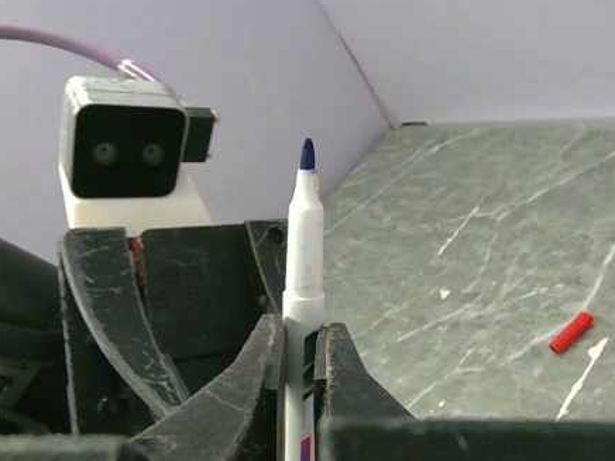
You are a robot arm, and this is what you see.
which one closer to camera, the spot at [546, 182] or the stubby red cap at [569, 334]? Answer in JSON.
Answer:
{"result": "stubby red cap at [569, 334]"}
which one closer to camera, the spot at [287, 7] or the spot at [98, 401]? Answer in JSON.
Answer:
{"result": "spot at [98, 401]"}
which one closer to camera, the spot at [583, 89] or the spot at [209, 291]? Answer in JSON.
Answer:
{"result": "spot at [209, 291]"}
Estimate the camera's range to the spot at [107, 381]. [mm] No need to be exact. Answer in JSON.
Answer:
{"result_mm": 205}
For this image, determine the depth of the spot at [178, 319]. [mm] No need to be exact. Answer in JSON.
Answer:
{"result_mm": 218}
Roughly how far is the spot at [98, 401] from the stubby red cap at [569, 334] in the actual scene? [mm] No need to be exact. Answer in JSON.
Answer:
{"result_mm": 407}
